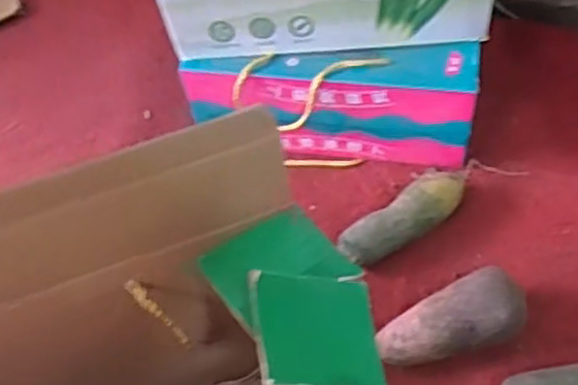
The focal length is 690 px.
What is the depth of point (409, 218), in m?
0.774
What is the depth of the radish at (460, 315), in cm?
72.8
